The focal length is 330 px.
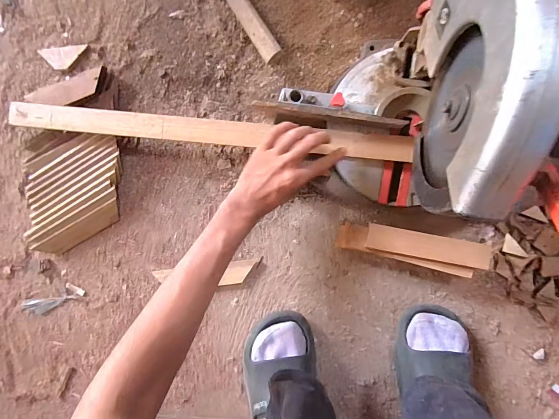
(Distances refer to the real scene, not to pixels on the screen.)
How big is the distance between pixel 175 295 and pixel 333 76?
0.39 meters

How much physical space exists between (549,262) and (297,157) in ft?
1.35

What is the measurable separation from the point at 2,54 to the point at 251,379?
0.67 metres

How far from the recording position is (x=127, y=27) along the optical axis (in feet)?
1.75

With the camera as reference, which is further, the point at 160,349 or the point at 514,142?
the point at 160,349

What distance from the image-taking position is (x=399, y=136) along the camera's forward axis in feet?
1.57

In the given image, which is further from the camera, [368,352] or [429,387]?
[368,352]

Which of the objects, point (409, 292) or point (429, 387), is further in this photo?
point (409, 292)

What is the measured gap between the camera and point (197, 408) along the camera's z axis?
577mm

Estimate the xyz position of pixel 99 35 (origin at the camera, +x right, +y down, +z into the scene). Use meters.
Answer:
(-0.290, -0.281, 0.539)

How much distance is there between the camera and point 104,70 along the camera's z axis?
52.8 centimetres

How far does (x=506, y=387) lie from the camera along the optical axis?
53.4 centimetres

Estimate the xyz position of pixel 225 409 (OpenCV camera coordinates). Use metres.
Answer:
(-0.092, 0.342, 0.572)

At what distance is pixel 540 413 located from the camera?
533mm

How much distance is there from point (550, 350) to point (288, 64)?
61.2cm

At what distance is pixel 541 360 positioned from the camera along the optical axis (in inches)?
20.69

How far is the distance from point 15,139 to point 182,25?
1.124 ft

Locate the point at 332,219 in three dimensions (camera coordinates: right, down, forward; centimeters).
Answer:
(8.6, 1.6, 53.4)

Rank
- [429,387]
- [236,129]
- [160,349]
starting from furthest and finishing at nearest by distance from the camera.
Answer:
1. [236,129]
2. [429,387]
3. [160,349]

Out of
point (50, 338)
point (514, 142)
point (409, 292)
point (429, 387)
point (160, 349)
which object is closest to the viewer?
point (514, 142)

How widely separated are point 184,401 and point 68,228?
1.168ft

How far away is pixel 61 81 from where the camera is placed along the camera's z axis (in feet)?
1.76

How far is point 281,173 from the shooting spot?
1.377ft
